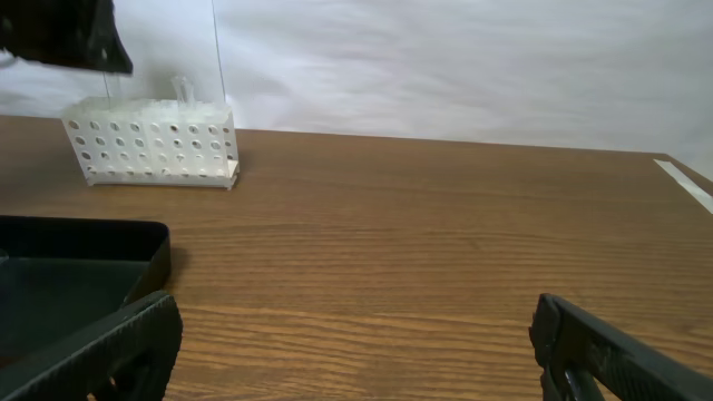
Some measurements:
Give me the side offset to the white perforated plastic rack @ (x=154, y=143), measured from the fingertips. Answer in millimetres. Lining my fingers up with the white perforated plastic rack @ (x=154, y=143) takes a sideways move of 247 mm to the left.
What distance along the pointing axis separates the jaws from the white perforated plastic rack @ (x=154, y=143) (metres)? The approach-axis offset between the TCP and the white perforated plastic rack @ (x=154, y=143) is 0.34 m.
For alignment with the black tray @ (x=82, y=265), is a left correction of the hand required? yes
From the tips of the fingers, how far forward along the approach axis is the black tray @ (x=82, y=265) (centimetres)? Along the gripper's pointing direction, the black tray @ (x=82, y=265) lies ahead of the fingertips by 19 cm.
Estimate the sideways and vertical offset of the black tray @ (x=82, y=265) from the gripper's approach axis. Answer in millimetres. Aligning the claw with the black tray @ (x=82, y=265) in the gripper's own frame takes 255 mm to the left and 135 mm down.
